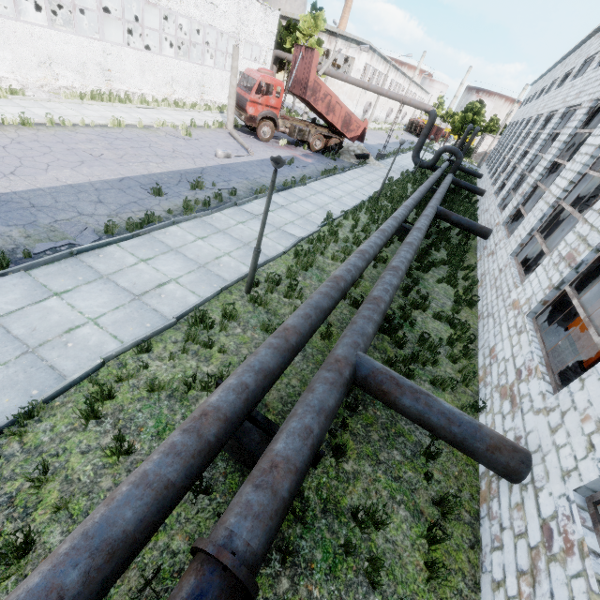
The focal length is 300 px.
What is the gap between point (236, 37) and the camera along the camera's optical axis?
24562 millimetres

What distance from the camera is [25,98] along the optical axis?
1399 centimetres

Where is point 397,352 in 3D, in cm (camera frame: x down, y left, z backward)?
(132, -249, -762)

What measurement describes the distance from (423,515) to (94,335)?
6.39m

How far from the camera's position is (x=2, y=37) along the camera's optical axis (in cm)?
1363

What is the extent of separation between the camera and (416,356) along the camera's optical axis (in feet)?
23.4

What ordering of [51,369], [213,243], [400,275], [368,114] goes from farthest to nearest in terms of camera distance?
[368,114]
[213,243]
[400,275]
[51,369]

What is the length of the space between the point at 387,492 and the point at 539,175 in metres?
14.5

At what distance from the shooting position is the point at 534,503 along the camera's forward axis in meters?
4.09

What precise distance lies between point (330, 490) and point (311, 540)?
2.33ft

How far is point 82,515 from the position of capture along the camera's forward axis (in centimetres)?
360

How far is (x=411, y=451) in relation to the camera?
553 cm

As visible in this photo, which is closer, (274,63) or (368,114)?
(274,63)

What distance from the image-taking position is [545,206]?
9.95 metres

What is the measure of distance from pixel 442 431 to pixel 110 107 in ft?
72.7

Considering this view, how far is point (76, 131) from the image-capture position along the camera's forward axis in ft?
42.0

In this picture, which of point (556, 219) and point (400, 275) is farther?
point (556, 219)

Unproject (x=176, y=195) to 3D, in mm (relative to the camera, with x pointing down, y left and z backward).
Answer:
(-3787, 4466, -10867)

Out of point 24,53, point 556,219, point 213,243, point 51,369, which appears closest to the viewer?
point 51,369

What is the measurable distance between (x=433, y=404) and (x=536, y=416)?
1.77m

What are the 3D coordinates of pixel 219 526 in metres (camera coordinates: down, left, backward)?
(2.22, 0.79, -2.94)

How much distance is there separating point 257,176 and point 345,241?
639cm

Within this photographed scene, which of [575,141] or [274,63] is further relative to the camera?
[274,63]
